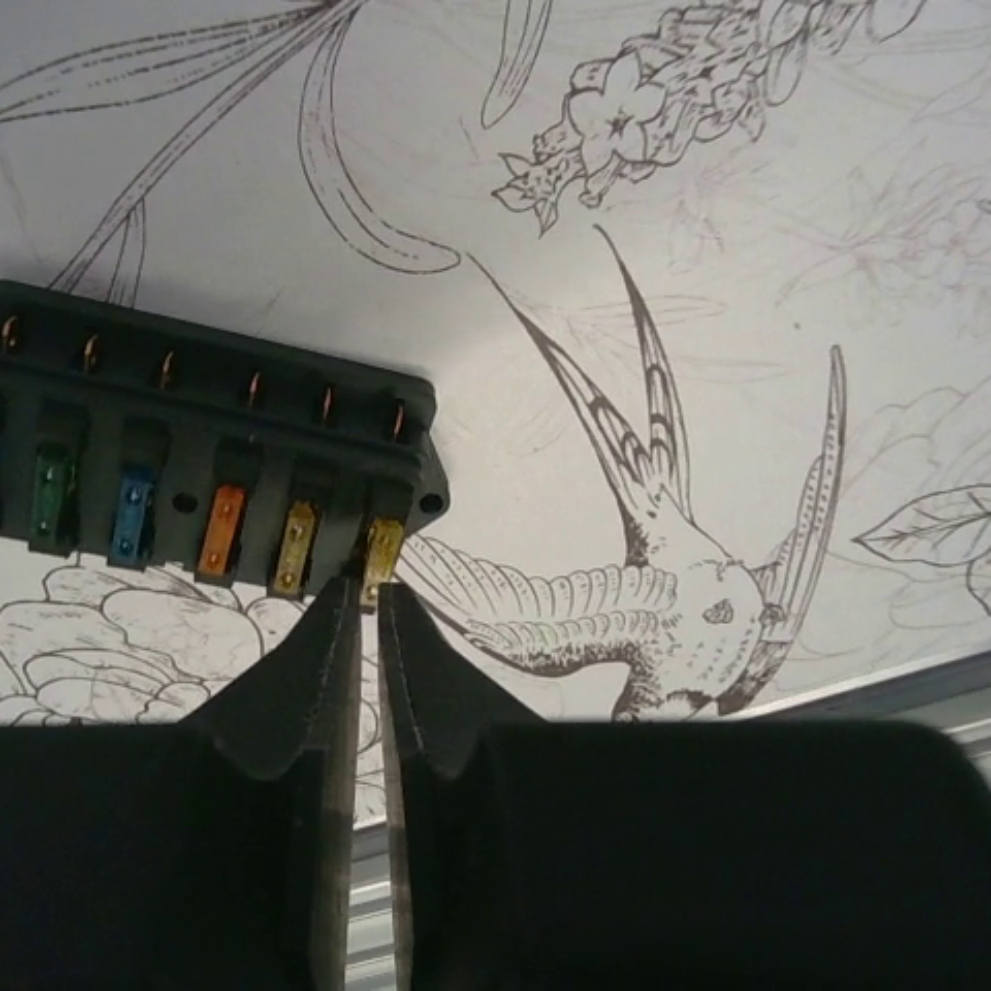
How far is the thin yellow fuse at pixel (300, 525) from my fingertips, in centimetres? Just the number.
1.6
